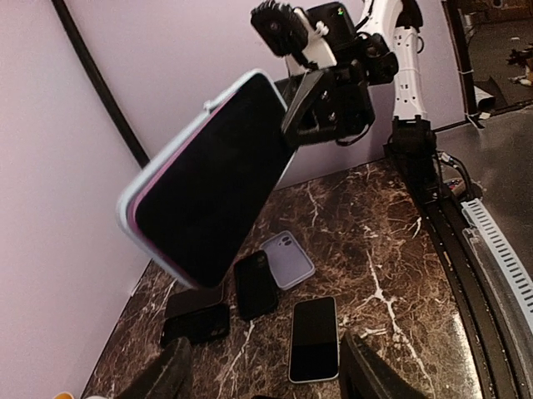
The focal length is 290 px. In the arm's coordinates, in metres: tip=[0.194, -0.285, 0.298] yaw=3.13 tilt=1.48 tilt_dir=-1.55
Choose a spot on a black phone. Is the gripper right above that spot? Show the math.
Black phone: at (202, 326)
Where the gripper would land: below the picture
Gap right in the picture ~ -0.243 m
Gap up in the picture ~ 0.256 m
Picture right, in the arm's axes = (cos(yaw), sin(yaw)) = (cos(3.13), sin(3.13)) = (-1.000, 0.012)
Picture up, in the arm's axes = (-sin(yaw), cos(yaw)) = (-0.012, -1.000)
Move = gap right * picture right + gap up * picture up = -0.243 * (-1.000, 0.012) + 0.256 * (-0.012, -1.000) = (0.240, -0.259) m
Goal = tip + move = (0.194, -0.285) + (0.240, -0.259) = (0.434, -0.544) m
Distance to move = sqrt(0.240**2 + (-0.259)**2) = 0.353 m
Lined up (within 0.02 m)? 0.353 >= 0.02, so no
